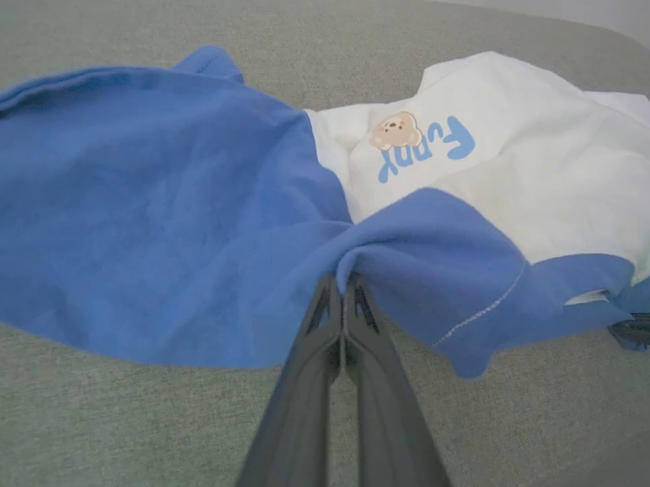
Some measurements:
pixel (x=78, y=419) to the small bear at (x=395, y=130) straight line: 20cm
distance between pixel (x=544, y=210) and pixel (x=91, y=313): 22cm
closer one (pixel (x=78, y=419), the small bear at (x=395, y=130)): Pixel (x=78, y=419)
pixel (x=463, y=226) vs pixel (x=175, y=212) closest: Pixel (x=463, y=226)
